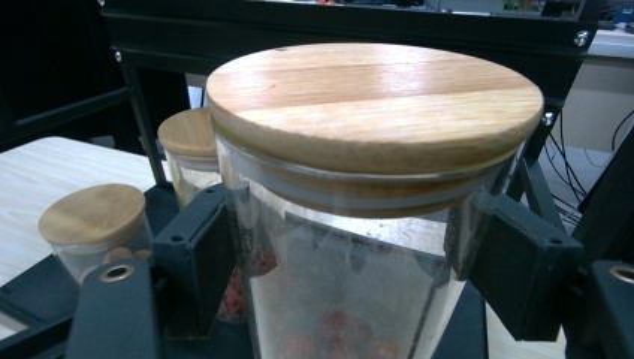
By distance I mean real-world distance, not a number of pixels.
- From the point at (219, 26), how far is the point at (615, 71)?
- around 1.460 metres
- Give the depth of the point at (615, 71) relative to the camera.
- around 1.147 metres
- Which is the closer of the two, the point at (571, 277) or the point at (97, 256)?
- the point at (571, 277)
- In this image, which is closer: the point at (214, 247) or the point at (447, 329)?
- the point at (214, 247)
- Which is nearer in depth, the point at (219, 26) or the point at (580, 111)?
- the point at (219, 26)
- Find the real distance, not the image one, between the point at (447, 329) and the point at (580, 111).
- around 1.394 metres
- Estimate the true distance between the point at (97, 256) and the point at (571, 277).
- around 0.265 metres
